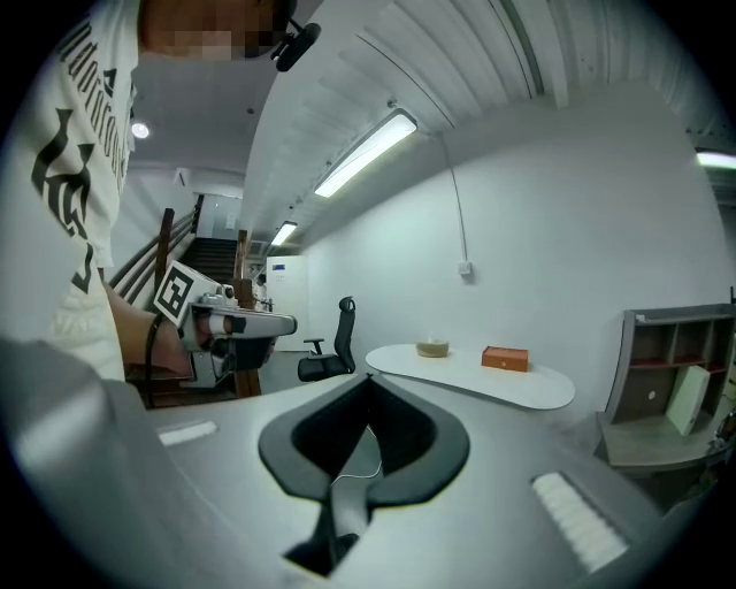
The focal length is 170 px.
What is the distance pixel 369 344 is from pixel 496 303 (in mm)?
1384

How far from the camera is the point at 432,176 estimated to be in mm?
1308

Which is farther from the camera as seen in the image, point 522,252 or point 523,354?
point 522,252

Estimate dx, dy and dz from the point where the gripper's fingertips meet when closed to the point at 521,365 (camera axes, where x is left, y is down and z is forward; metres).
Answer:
(-0.758, 0.320, 0.566)

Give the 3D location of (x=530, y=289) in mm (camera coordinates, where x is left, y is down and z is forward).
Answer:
(-951, -9, 827)

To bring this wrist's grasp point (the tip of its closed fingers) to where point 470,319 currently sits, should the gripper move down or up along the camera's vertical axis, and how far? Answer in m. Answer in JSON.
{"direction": "down", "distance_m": 0.147}

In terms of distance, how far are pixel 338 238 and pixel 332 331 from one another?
4.635ft

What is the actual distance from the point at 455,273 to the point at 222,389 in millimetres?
2327

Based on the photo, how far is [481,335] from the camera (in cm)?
106.2

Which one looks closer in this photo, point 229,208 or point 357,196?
point 357,196

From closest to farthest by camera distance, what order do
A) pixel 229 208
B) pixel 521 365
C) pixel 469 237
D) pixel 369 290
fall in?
pixel 521 365
pixel 469 237
pixel 369 290
pixel 229 208

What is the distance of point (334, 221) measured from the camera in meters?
2.59

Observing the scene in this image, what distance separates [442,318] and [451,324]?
0.300ft

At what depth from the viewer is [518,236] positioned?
2.857 feet

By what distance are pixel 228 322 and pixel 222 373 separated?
0.08m

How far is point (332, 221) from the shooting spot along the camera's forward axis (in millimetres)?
2610

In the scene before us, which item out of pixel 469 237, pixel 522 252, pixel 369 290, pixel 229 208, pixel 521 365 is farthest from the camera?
pixel 229 208

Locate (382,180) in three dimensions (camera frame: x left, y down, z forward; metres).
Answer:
(-0.123, -1.252, 1.774)

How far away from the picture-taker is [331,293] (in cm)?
263.1

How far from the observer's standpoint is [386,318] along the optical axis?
1.75 m

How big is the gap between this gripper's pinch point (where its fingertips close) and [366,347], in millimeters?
2002

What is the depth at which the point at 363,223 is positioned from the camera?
2023 mm

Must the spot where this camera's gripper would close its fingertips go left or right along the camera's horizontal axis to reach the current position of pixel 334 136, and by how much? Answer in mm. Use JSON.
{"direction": "left", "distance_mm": 329}

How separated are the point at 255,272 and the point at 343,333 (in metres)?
4.34

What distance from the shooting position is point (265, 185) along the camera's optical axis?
1548 mm

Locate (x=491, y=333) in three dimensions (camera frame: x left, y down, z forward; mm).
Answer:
(-799, 281, 1010)
